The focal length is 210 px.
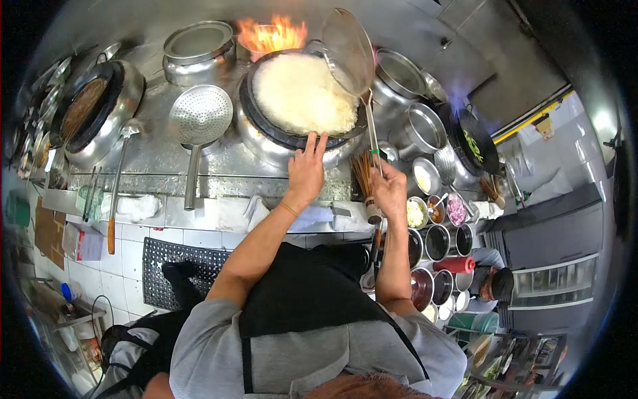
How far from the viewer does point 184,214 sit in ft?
1.724

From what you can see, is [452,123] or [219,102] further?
[452,123]

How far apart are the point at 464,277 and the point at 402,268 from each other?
0.559 metres

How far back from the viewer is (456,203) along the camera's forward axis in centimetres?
70.8

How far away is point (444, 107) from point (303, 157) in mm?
1086

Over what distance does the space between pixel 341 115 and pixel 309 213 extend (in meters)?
0.325

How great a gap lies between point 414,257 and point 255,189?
2.122ft

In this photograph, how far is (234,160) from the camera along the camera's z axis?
66.0 centimetres

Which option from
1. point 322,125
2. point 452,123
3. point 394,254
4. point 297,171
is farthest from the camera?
point 452,123

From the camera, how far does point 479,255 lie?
0.961 m

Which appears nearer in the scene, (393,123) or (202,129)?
(202,129)

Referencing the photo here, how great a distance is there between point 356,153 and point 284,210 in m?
0.464

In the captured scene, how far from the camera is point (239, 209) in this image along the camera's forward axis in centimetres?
56.5

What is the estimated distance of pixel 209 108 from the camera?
0.622 m

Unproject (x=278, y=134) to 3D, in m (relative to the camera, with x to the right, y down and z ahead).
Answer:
(-0.120, -0.182, 0.625)

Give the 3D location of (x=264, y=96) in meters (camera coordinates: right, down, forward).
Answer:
(-0.161, -0.297, 0.571)

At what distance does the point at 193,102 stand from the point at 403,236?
2.501 ft

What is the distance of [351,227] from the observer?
648 millimetres

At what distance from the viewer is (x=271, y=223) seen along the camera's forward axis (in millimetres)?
429

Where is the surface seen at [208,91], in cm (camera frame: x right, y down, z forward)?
(-38.1, -35.9, 59.1)

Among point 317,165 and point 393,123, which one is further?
point 393,123

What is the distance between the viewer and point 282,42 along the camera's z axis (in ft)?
1.993

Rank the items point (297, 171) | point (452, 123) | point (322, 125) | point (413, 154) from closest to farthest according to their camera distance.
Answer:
point (297, 171) → point (322, 125) → point (413, 154) → point (452, 123)
